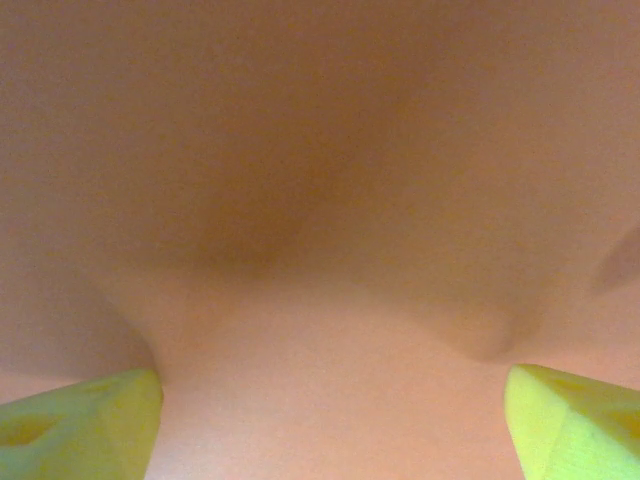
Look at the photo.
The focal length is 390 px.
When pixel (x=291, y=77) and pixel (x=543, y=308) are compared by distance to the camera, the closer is pixel (x=291, y=77).
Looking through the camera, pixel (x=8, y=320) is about nine centimetres away.
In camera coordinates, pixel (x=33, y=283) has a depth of nine centimetres.
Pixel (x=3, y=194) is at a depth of eight centimetres.
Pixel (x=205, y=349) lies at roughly ten centimetres from the camera.
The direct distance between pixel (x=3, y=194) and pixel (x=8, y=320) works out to three centimetres.
